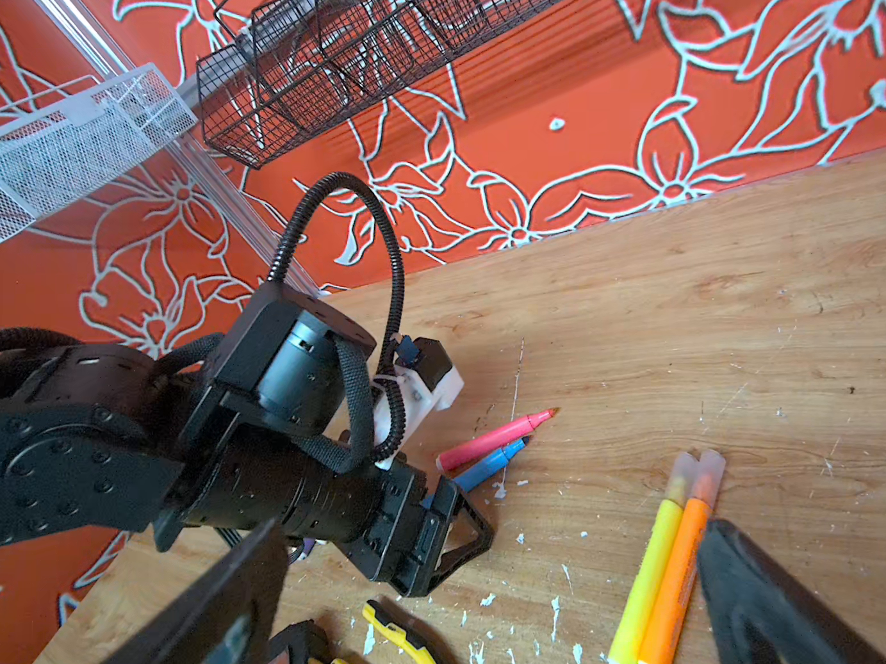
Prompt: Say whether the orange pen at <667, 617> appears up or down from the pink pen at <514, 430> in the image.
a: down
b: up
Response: a

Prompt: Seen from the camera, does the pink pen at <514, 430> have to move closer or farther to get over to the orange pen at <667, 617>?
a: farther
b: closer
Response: b

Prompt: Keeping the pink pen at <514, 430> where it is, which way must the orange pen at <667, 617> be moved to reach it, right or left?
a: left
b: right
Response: a

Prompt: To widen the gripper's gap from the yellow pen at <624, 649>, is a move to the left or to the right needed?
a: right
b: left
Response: b

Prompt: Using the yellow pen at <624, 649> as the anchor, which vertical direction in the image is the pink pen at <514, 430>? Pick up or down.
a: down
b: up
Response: b

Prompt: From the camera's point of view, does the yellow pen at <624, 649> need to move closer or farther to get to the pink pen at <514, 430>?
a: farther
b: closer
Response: a

